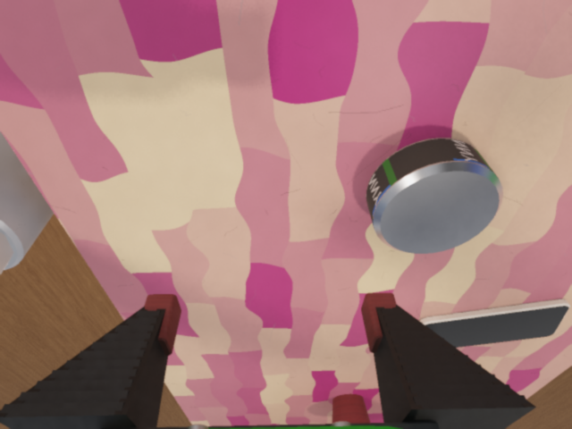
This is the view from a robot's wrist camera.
**At what distance from the camera does point [308, 300] appear?
a) 17.1 centimeters
b) 8.1 centimeters
c) 36.4 centimeters**
c

**At what distance from the camera does the cup @ [349, 409] appear?
a) 155.4 centimeters
b) 91.1 centimeters
c) 31.3 centimeters
d) 53.4 centimeters**
d

**At what distance from the camera does the can @ [433, 196] appear?
a) 38.7 centimeters
b) 21.9 centimeters
c) 68.5 centimeters**
b

**At what distance from the camera does the phone @ [500, 323] appear?
a) 74.1 centimeters
b) 38.6 centimeters**
b

**At what distance from the camera does point [437, 35] appear?
a) 5.9 centimeters
b) 10.5 centimeters
c) 18.6 centimeters
d) 3.3 centimeters**
c

**At what distance from the camera does point [509, 282] appear?
a) 34.7 centimeters
b) 14.8 centimeters
c) 22.7 centimeters**
a

**By how much does the camera's distance to point [329, 232] exceed its distance to point [386, 215]?
a) 11.0 centimeters
b) 6.2 centimeters**
b

